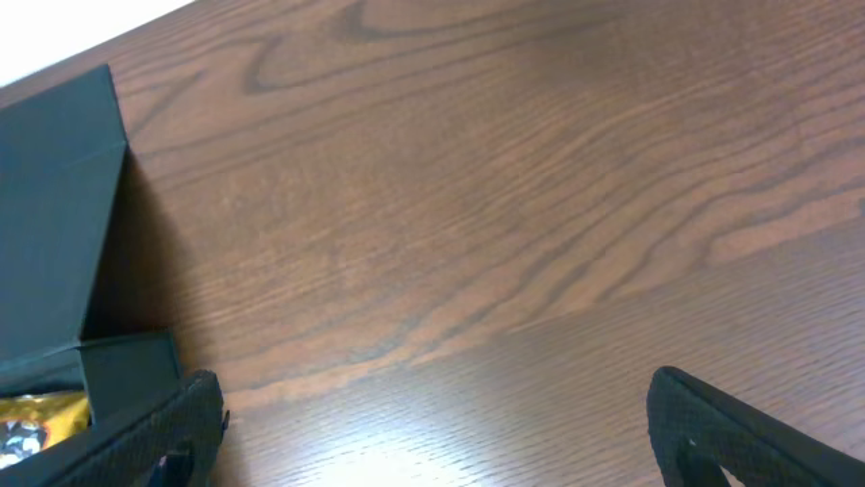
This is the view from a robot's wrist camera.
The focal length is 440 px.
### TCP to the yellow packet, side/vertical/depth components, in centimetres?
About 29.8 cm left, 19.1 cm down and 17.3 cm forward.

